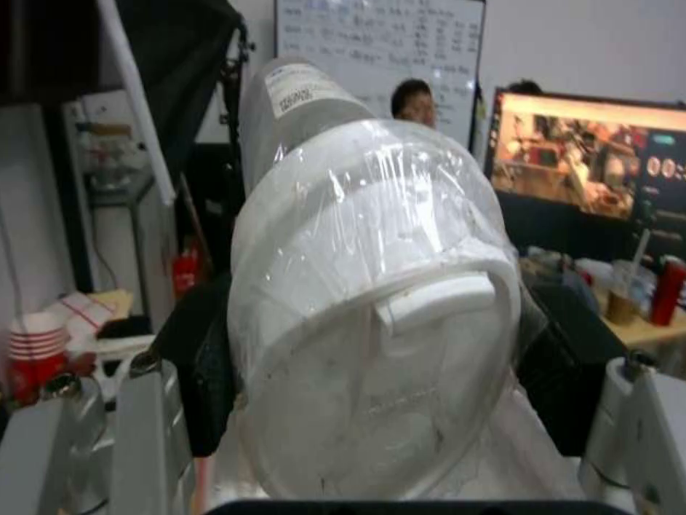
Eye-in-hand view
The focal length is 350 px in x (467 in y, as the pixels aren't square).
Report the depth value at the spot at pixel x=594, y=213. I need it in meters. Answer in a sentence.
It's roughly 1.13 m from the lens.
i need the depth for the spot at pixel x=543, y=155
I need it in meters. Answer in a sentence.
It's about 1.16 m away.
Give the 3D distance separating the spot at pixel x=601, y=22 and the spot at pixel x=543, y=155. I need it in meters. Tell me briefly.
Estimated: 2.28 m.
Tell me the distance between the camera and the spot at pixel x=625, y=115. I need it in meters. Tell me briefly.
Approximately 1.05 m.
